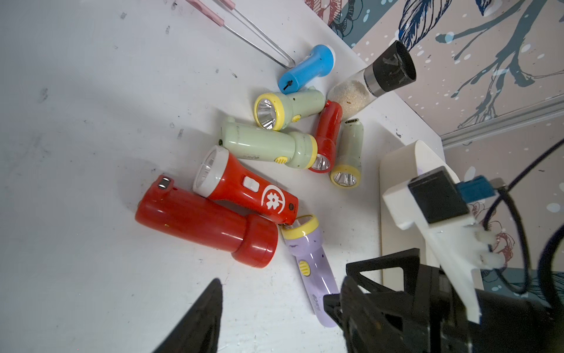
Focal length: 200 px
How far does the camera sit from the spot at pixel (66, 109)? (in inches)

6.3 in

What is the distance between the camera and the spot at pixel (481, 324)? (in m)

0.134 m

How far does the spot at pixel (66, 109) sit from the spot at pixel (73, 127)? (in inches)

0.6 in

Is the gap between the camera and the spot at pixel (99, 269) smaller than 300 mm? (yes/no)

yes

